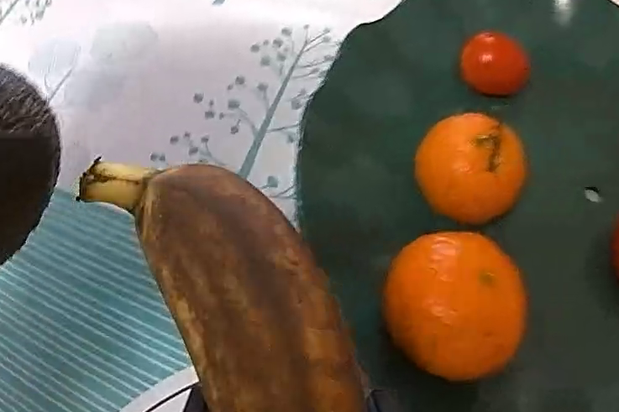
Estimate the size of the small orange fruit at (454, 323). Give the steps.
Actual span ≈ 4.5 cm
Edge pixels: (454, 232), (454, 380)
Span in the image = 380 − 232 = 148 px
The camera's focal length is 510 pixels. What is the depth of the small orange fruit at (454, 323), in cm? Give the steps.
Distance from the camera = focal length × actual span ÷ span in the image = 510 × 4.5 ÷ 148 = 15.5 cm
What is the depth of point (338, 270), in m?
0.168
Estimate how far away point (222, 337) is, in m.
0.101
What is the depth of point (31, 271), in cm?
20.9
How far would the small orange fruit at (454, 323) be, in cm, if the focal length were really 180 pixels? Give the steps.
Distance from the camera = focal length × actual span ÷ span in the image = 180 × 4.5 ÷ 148 = 5.5 cm
